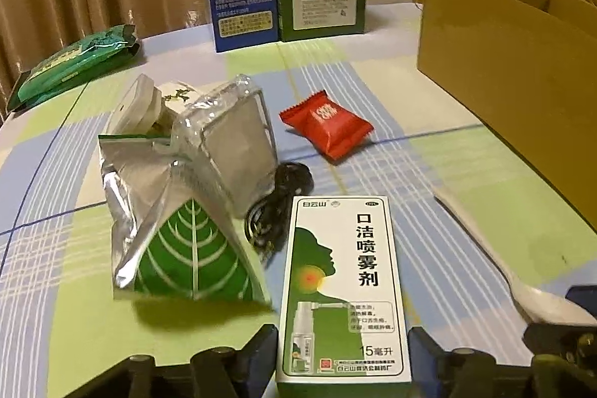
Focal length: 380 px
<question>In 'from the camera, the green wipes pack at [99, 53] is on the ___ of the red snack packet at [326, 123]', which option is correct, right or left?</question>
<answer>left</answer>
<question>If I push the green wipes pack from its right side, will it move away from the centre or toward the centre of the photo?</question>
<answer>away from the centre</answer>
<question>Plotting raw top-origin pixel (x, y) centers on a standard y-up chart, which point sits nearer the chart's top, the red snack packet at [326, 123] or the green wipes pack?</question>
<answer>the red snack packet</answer>
